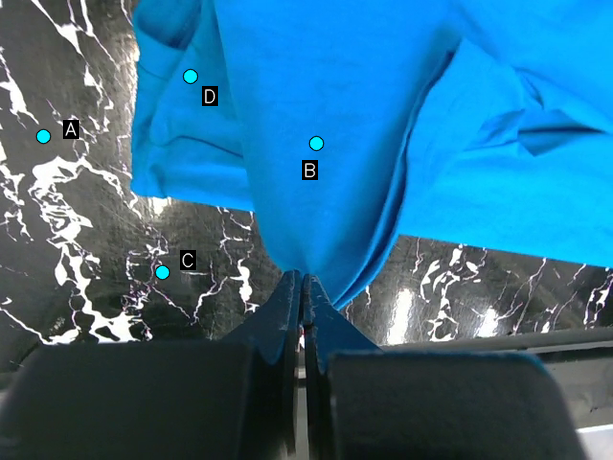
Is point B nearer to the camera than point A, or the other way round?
Point B
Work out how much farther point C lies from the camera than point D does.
About 73 millimetres
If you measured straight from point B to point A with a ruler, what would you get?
About 144 millimetres
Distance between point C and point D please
About 129 millimetres
